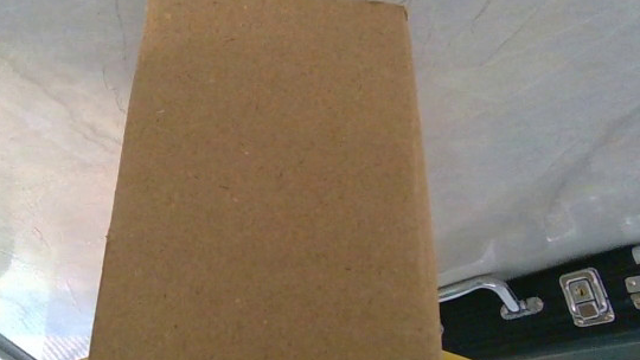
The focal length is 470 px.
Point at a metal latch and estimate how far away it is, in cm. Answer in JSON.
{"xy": [583, 296], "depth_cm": 34.6}
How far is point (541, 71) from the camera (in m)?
0.165
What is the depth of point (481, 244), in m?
0.323
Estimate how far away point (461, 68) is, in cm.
16.1
